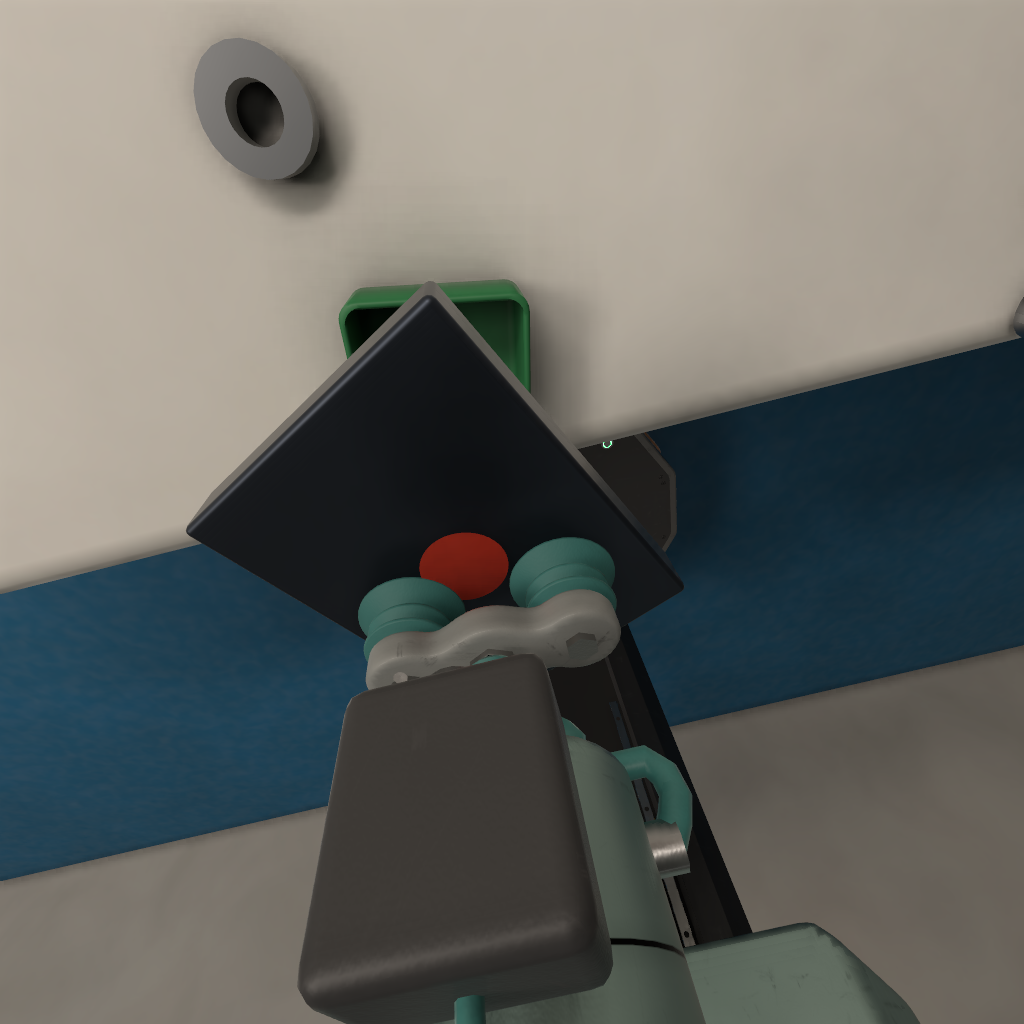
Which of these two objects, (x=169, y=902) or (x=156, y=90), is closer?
(x=156, y=90)

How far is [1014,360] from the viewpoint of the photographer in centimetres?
113.8

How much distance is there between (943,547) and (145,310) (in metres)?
1.962

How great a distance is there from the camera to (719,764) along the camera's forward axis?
1764mm

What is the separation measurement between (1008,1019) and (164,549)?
6.758 feet

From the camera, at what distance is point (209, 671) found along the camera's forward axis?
1428 mm

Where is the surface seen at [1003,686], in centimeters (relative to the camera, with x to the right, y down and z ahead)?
(178.3, 63.3, 176.5)

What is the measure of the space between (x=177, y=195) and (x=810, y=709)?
2259 mm

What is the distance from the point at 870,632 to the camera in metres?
1.699

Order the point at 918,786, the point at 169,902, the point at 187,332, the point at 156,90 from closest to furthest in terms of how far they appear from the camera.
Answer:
the point at 156,90 → the point at 187,332 → the point at 918,786 → the point at 169,902

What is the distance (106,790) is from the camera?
171.6 centimetres

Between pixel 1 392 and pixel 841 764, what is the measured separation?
2.208 metres

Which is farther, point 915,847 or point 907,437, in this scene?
point 915,847

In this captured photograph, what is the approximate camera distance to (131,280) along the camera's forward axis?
0.698ft

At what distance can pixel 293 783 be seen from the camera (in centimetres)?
183.1

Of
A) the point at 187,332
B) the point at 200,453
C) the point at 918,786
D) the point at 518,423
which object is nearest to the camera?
the point at 518,423

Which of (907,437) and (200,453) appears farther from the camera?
(907,437)

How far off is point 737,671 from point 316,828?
170.9 cm

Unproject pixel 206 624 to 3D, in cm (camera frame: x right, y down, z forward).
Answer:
(-82.9, 30.5, 132.1)

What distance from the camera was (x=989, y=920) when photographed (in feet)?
4.316

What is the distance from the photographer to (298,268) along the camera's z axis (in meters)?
0.218

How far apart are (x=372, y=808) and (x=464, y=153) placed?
23.2 centimetres

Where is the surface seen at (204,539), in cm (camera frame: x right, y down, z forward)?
(-8.1, 0.7, 12.8)
